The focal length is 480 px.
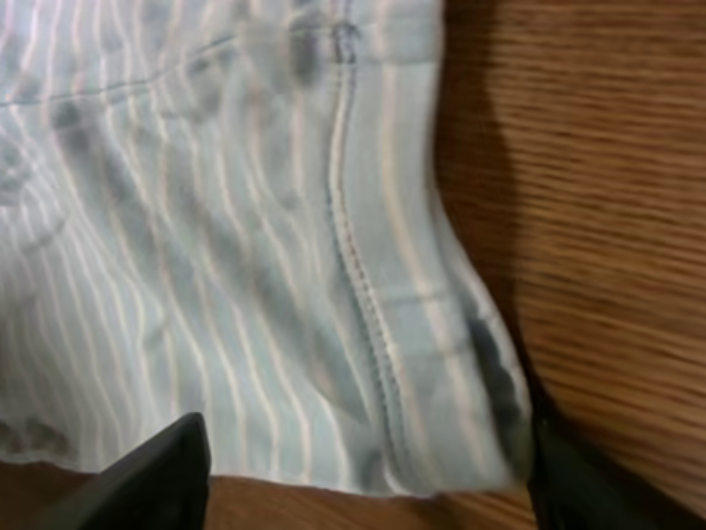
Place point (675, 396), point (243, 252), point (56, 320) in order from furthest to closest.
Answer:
point (56, 320), point (243, 252), point (675, 396)

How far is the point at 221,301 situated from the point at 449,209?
0.064m

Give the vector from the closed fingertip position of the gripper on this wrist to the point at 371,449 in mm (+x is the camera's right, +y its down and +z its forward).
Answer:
(-1, 8, 14)

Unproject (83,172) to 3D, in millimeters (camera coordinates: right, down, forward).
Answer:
(-79, -27, 144)

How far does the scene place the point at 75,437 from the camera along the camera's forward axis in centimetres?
17.6

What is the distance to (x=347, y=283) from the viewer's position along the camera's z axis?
0.337 feet

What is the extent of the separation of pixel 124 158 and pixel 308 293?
0.069 metres

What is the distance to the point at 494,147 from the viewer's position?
92 millimetres

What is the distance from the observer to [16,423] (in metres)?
0.190

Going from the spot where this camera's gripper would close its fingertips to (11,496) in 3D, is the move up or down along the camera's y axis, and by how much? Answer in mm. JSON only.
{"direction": "down", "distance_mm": 65}

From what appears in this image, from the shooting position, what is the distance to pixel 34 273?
0.557 feet

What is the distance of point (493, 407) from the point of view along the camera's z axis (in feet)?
0.307

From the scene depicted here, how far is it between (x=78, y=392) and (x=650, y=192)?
18.2cm

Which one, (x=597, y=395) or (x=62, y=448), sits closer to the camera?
(x=597, y=395)

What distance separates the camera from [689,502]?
84mm

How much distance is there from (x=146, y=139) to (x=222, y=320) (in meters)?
0.052

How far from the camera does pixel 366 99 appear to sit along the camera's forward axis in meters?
0.094

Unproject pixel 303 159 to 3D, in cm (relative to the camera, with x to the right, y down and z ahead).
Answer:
(-1.0, -2.3, 10.4)

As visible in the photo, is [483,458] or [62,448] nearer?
[483,458]

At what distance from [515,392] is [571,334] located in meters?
0.016

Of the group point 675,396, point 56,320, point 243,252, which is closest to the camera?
point 675,396

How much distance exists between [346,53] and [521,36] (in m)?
0.034

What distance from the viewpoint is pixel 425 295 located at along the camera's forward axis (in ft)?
0.312

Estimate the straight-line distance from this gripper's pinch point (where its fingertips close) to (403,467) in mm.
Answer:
15

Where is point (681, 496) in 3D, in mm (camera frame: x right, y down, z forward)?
(61, 43, 85)

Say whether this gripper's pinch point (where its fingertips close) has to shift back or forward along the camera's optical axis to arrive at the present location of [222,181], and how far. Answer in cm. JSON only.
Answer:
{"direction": "forward", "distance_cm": 2.4}

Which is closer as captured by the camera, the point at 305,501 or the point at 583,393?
the point at 583,393
